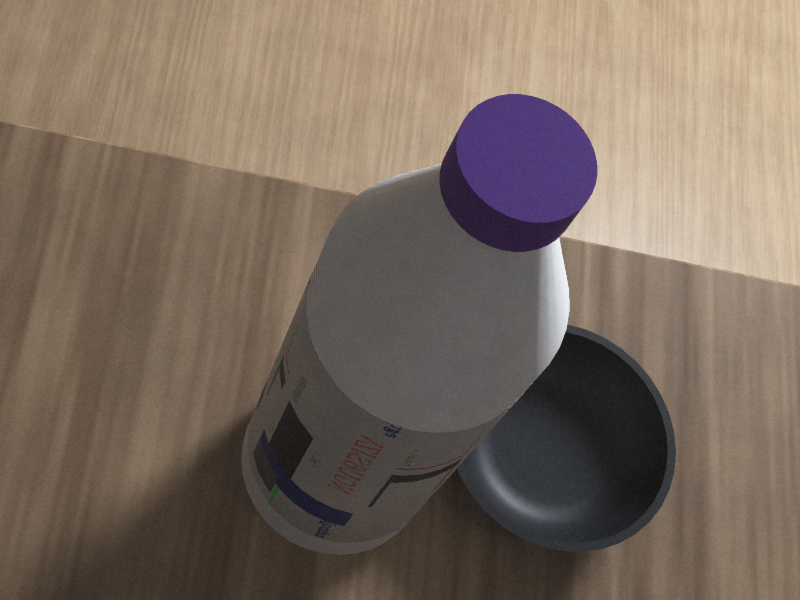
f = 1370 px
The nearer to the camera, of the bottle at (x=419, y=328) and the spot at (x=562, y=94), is the bottle at (x=419, y=328).
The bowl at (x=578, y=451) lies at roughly 18.5 inches from the camera.
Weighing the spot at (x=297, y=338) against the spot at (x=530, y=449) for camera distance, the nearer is the spot at (x=297, y=338).
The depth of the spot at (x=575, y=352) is 18.8 inches.
